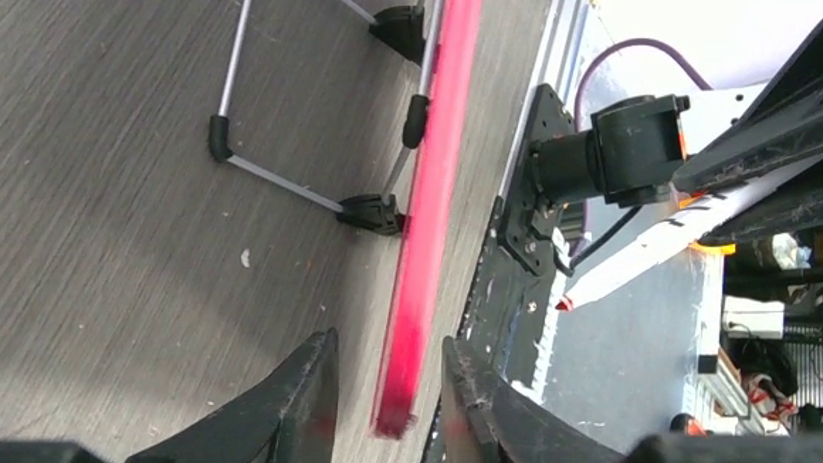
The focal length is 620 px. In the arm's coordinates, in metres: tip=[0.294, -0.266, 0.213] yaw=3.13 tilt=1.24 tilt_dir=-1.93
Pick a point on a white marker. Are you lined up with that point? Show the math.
White marker: pixel (683, 227)
Spot straight below the gripper: (92, 375)
Error right in the picture ≈ 0.069 m
Error up in the picture ≈ 0.034 m
Picture right, in the arm's axes = (cos(yaw), sin(yaw)) = (cos(3.13), sin(3.13)) = (-1.000, 0.012)
Picture up, in the arm's axes = (-sin(yaw), cos(yaw)) = (-0.012, -1.000)
Move = error right × picture right + error up × picture up = 0.069 × (-1.000, 0.012) + 0.034 × (-0.012, -1.000) = (-0.069, -0.033) m
New position = tip + move = (0.294, -0.266) + (-0.069, -0.033) = (0.225, -0.299) m
Length of the move = √((-0.069)² + (-0.033)²) = 0.076 m
Lined up (within 0.02 m)? 0.076 ≥ 0.02, so no
